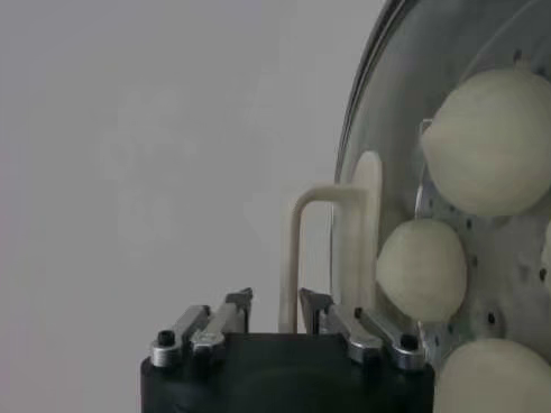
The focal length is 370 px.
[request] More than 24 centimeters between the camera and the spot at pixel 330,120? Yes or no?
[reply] yes
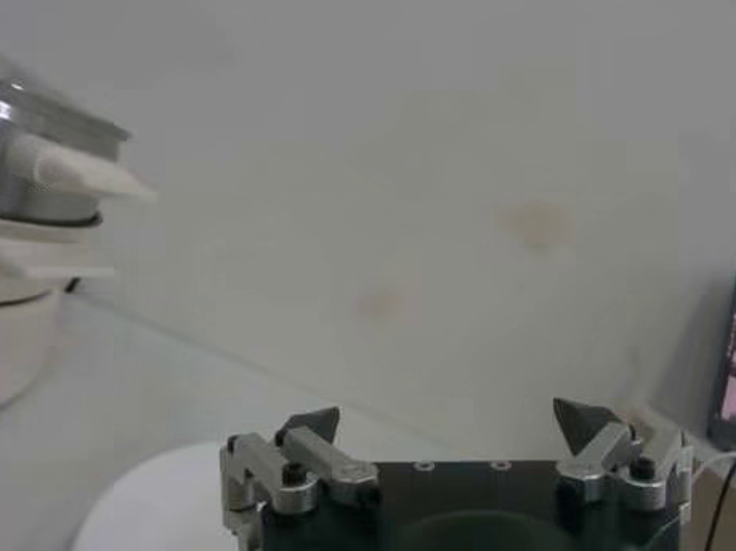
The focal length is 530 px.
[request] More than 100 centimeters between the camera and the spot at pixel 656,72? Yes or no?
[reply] no
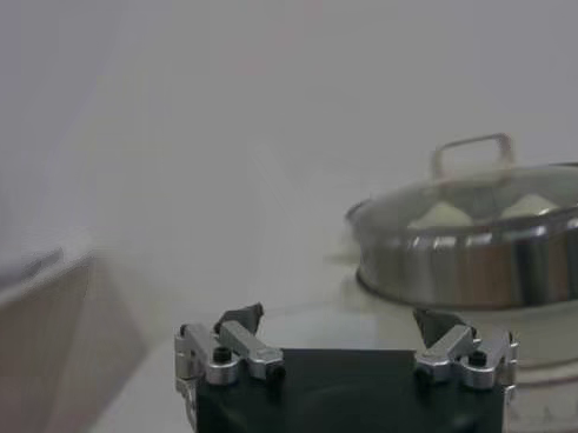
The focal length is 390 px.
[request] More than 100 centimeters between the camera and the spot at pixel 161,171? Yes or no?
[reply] no
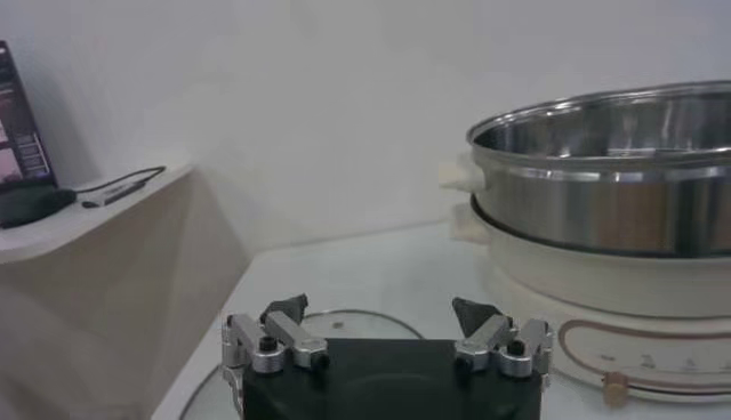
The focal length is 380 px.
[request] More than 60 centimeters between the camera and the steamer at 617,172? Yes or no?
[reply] no
